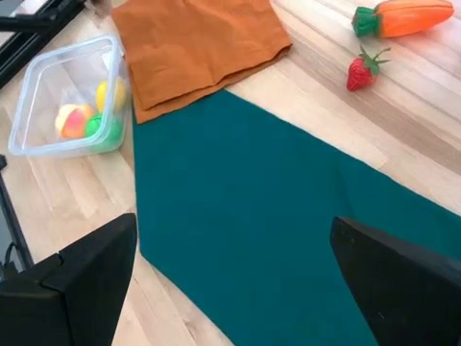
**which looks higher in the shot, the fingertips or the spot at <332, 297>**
In the shot, the fingertips appear higher than the spot at <332, 297>.

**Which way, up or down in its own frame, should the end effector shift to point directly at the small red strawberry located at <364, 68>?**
For pointing at the small red strawberry located at <364, 68>, the required vertical shift in the gripper's own frame is up.

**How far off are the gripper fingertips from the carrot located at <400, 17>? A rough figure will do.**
The straight-line distance between the gripper tips and the carrot located at <400, 17> is 35 centimeters.

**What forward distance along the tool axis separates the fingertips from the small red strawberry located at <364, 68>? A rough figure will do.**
The forward offset of the small red strawberry located at <364, 68> from the gripper's fingertips along the gripper's axis is 25 centimeters.

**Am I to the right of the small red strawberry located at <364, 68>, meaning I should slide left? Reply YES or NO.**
NO.

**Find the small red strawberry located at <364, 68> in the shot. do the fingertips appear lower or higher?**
The fingertips are lower in the shot.

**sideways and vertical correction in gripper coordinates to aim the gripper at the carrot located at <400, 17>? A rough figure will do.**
To line the gripper up with the carrot located at <400, 17> in its own frame, it should move 20 centimeters to the right and 10 centimeters up.

